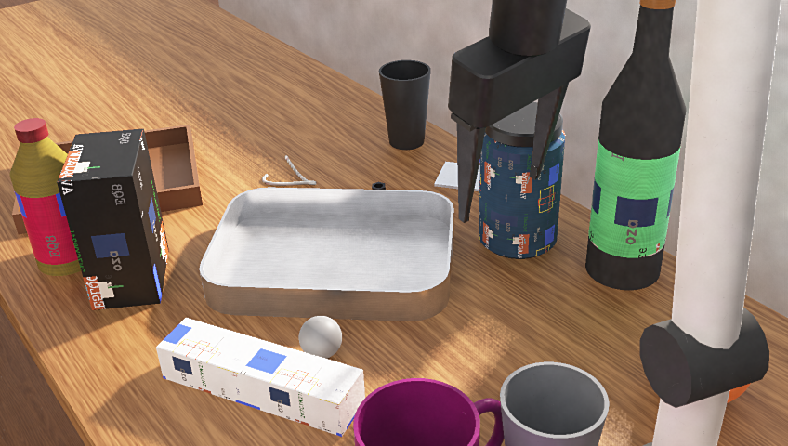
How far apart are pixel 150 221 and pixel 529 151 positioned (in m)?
0.383

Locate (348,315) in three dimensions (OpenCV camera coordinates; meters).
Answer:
(-0.045, 0.090, 0.870)

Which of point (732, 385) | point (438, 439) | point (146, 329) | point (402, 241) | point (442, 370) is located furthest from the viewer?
point (402, 241)

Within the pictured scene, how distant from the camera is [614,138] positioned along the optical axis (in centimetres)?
82.0

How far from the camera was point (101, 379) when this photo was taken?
0.812 m

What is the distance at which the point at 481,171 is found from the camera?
3.027 ft

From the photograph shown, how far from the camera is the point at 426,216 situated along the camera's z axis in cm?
101.9

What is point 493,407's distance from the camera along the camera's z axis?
657 mm

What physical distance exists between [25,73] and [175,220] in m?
0.560

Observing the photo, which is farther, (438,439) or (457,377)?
(457,377)

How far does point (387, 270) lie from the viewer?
0.934 meters

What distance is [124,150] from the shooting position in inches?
33.96

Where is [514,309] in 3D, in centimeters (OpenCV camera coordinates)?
(11.9, 8.6, 87.7)

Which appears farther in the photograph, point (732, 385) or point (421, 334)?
point (421, 334)

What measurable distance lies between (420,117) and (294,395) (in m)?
0.501

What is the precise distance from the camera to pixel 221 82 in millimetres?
1367

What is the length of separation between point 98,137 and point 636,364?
56.4 centimetres
